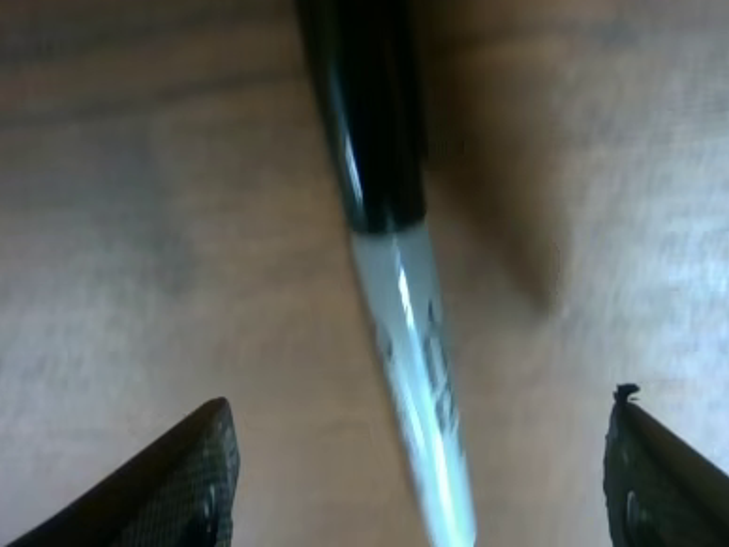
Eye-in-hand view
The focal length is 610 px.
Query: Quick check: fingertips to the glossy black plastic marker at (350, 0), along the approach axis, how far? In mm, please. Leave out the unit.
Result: 14
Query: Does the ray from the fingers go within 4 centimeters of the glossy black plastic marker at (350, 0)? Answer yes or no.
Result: No.
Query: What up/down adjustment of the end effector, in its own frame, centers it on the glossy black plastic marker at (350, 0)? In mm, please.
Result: up by 62
